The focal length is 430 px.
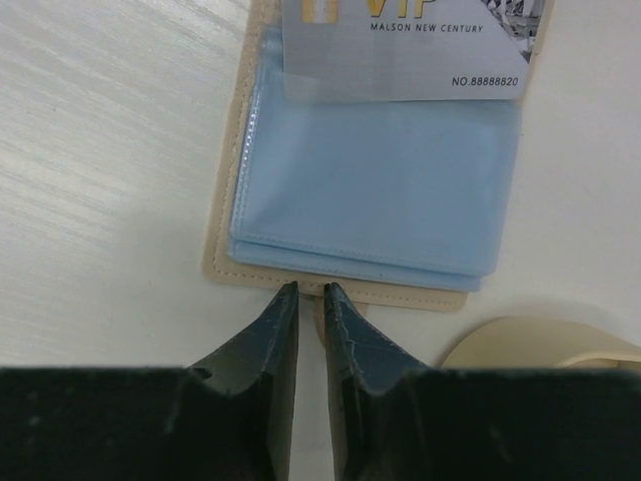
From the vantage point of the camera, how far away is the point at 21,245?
12.4 centimetres

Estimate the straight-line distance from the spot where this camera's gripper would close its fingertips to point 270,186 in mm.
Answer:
39

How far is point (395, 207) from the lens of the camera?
0.480 feet

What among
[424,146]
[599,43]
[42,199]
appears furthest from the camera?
[599,43]

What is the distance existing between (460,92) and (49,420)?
14.9 centimetres

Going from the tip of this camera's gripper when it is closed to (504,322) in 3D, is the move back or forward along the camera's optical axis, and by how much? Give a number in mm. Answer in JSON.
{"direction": "forward", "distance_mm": 29}

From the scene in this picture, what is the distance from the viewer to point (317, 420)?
167 millimetres

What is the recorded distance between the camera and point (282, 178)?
13.5 cm

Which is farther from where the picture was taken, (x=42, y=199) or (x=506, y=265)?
(x=506, y=265)

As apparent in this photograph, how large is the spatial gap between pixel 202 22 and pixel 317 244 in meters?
0.07

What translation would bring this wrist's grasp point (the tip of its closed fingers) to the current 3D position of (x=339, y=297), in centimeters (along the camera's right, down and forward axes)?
(0.9, -0.1, -2.3)

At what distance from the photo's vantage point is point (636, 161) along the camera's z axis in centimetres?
18.9

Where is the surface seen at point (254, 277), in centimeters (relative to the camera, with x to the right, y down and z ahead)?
(-2.2, 1.2, 14.5)

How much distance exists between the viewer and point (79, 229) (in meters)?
0.13

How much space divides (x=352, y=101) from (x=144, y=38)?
64mm

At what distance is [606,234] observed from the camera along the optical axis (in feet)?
0.63

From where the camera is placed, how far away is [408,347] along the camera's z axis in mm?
172

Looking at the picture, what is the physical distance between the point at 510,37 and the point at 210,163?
0.11 meters

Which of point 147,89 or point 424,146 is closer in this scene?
point 147,89

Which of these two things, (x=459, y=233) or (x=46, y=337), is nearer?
(x=46, y=337)

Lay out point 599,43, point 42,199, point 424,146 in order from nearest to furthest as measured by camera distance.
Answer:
point 42,199 < point 424,146 < point 599,43

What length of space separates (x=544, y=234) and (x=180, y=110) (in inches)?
5.90

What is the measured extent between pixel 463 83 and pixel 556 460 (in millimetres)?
139

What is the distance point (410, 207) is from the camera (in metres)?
0.15

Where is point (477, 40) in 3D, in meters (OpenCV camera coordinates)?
(0.052, -0.066, 0.143)

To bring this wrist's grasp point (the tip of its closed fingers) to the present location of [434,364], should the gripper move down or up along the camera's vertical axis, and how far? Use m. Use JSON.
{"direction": "down", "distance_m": 0.034}

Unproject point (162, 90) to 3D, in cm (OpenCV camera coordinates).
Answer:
(-4.6, -4.4, 12.6)
